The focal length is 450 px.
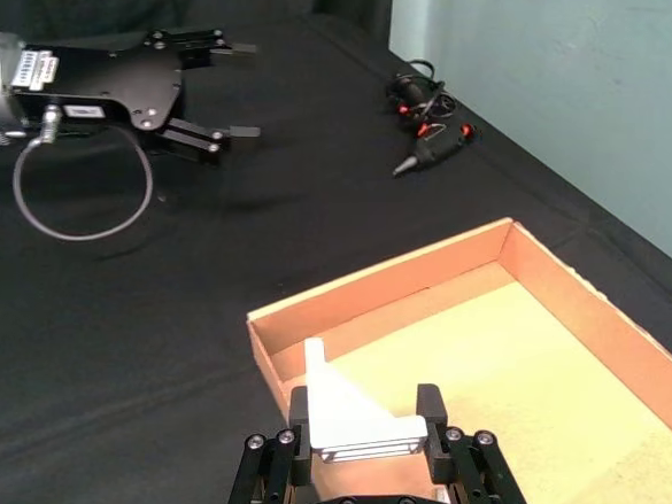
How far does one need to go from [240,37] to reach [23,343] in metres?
0.524

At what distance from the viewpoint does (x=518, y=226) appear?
1.070 feet

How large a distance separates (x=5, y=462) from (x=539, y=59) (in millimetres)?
848

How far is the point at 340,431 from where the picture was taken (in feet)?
0.470

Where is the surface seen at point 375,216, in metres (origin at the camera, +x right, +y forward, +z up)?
(0.033, 0.385, 0.030)

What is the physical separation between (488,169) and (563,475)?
28.5 cm

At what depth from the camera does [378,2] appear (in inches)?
34.16

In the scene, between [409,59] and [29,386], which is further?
[409,59]

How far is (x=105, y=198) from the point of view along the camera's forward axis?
37.8 centimetres

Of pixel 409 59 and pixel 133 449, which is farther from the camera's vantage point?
pixel 409 59

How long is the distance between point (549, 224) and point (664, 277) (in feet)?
0.302

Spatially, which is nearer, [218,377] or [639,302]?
[218,377]

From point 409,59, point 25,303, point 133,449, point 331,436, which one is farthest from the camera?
point 409,59

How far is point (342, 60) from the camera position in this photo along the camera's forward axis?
1.985 feet

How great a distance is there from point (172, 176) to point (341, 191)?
0.153m

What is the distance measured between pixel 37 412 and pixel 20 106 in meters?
0.184

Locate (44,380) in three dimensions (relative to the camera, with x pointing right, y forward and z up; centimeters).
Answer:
(-17.1, 26.3, -7.6)

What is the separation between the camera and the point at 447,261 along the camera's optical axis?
0.320 m

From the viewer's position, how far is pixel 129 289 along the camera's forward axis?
31.3cm

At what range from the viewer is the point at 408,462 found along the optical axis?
0.798 feet

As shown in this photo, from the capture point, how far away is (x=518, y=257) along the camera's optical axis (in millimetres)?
332

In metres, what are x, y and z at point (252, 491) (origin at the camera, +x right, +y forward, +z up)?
(-0.022, 0.119, -0.063)

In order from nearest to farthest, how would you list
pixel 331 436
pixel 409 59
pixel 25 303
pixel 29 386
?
pixel 331 436
pixel 29 386
pixel 25 303
pixel 409 59
